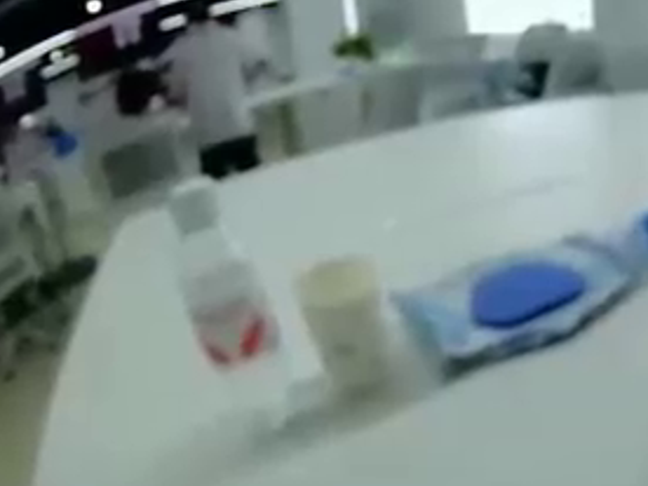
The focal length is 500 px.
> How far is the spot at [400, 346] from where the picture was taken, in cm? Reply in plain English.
The spot at [400, 346] lies at roughly 39.9 cm from the camera.
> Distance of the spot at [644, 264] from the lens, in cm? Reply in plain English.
Along the camera's viewing axis, the spot at [644, 264] is 39.2 cm out.
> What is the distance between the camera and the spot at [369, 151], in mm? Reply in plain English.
In this image, the depth of the spot at [369, 151] is roughly 1062 mm.
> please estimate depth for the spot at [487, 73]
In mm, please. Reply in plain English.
The estimated depth of the spot at [487, 73] from the camera is 2714 mm.
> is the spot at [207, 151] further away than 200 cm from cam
yes
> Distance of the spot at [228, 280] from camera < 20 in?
yes
